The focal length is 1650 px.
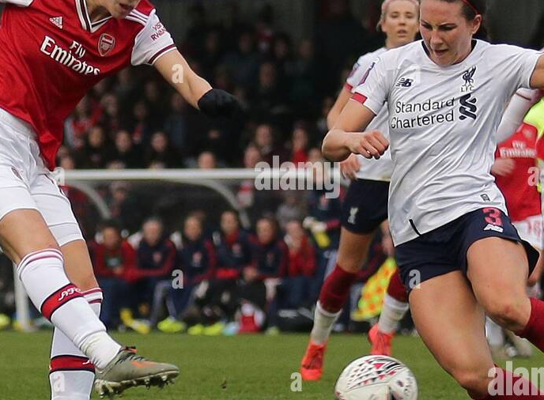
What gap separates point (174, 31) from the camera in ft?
85.7

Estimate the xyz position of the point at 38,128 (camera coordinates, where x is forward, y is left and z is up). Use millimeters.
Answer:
(6545, 922, 282)

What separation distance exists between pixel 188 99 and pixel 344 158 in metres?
0.69

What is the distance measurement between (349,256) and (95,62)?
4223 mm

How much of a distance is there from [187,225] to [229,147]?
2.93 meters

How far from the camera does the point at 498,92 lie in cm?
660

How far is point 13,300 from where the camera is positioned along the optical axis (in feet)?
58.7

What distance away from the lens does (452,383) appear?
34.5 feet

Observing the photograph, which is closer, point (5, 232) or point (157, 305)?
point (5, 232)

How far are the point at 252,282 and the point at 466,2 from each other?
10872 millimetres

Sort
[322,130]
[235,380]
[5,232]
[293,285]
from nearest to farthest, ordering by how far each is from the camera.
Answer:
1. [5,232]
2. [235,380]
3. [293,285]
4. [322,130]

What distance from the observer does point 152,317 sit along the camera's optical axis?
17.4 meters

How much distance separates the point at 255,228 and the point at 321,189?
32.0 inches

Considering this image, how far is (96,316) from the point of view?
20.0 ft

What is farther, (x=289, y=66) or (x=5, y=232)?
(x=289, y=66)

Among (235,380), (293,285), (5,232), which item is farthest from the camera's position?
(293,285)

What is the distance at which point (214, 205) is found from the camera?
17715 mm

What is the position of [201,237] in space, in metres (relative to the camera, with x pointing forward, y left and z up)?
(17.50, 0.75, -0.40)

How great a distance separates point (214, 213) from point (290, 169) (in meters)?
0.97

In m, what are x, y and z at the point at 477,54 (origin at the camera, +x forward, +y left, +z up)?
(6.68, -0.83, 0.59)

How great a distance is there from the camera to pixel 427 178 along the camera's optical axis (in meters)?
6.65

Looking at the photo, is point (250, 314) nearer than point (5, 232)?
No

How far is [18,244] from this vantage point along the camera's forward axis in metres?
6.12
